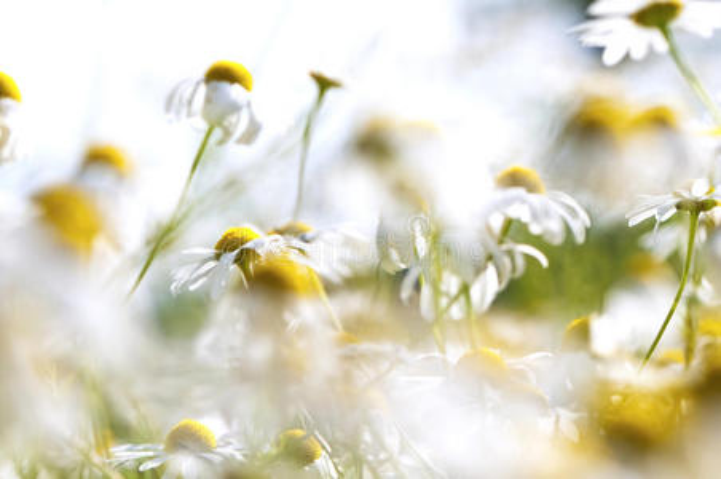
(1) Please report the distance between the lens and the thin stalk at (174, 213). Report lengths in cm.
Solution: 21.2 cm
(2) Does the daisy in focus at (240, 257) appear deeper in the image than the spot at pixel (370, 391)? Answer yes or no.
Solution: yes
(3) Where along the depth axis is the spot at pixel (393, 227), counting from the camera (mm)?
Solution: 190 mm
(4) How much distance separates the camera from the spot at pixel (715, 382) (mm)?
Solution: 147 mm
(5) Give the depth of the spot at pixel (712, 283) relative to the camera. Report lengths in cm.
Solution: 25.5 cm
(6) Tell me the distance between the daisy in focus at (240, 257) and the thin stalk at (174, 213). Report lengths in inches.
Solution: 0.5 in
